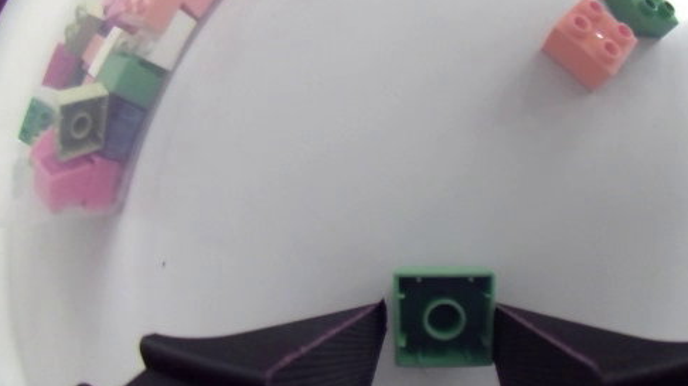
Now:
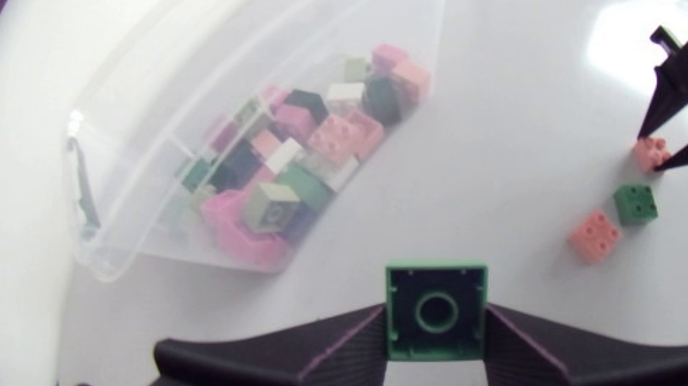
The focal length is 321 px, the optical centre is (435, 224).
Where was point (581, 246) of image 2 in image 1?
[571, 51]
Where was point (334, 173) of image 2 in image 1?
[156, 41]
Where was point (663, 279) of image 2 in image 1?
out of view
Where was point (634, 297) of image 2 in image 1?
[671, 145]
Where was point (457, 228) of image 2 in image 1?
[342, 58]
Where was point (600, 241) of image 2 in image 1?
[604, 39]
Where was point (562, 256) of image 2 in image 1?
[540, 76]
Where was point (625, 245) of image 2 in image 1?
[638, 62]
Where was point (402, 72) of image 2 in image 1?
out of view
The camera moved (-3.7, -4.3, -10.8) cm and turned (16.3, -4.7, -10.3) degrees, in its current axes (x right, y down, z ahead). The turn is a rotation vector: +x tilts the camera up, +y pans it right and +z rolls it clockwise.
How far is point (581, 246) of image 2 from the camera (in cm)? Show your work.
Match in image 1: (571, 51)
Lens distortion: too large to triangulate
Depth ≈ 22.9 cm
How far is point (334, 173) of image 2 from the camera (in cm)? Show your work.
Match in image 1: (156, 41)
Lens distortion: too large to triangulate
Depth ≈ 23.7 cm
